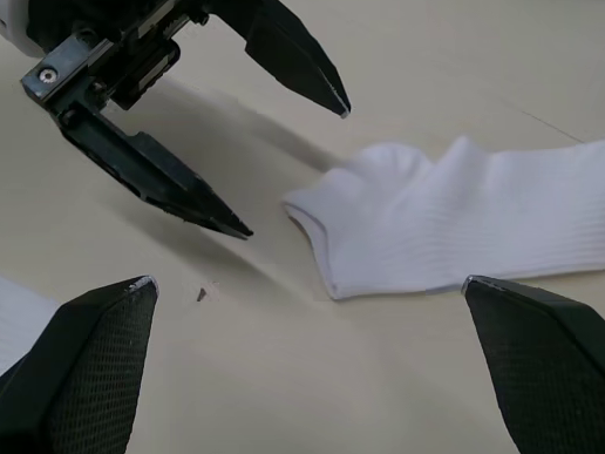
1. Can you estimate how far the surface at (280,150) is from the surface at (150,223)? Round it.
Roughly 8 cm in a straight line.
2. Can you estimate how far the surface at (231,266) is from the surface at (572,353)? Round it.
Roughly 15 cm in a straight line.
3. Can you estimate how far the surface at (375,320) is from the surface at (145,65)? Round it.
Roughly 14 cm in a straight line.
4. how far away is the surface at (150,223) from the camera in this shot
Round it.
Roughly 21 cm.
5. Distance of the surface at (145,65) from the lens? Round it.
Its depth is about 18 cm.
